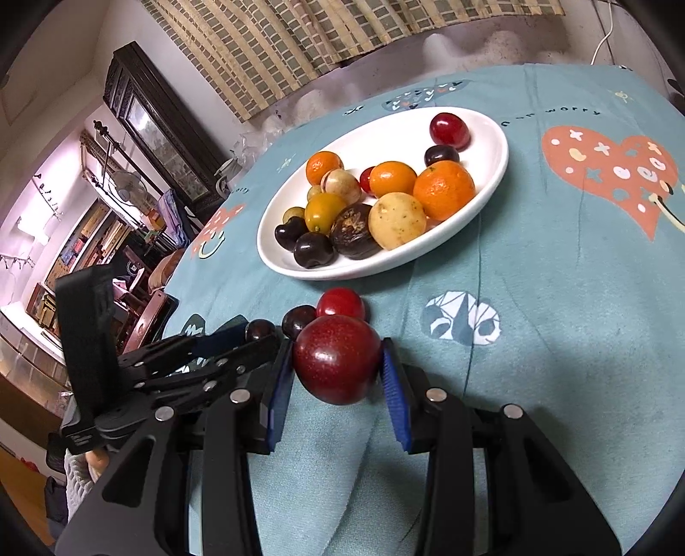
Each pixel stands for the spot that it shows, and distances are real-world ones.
### Report the point-to-point distance between the point at 483,196 and the point at 523,244.
Roughly 4.1 centimetres.

### What's the z-distance of the large red plum near 336,359 from the camera?
Roughly 10.3 centimetres.

### Tell me how far into the scene the point at 427,126 sits, measured from the camera.
Roughly 25.4 centimetres.

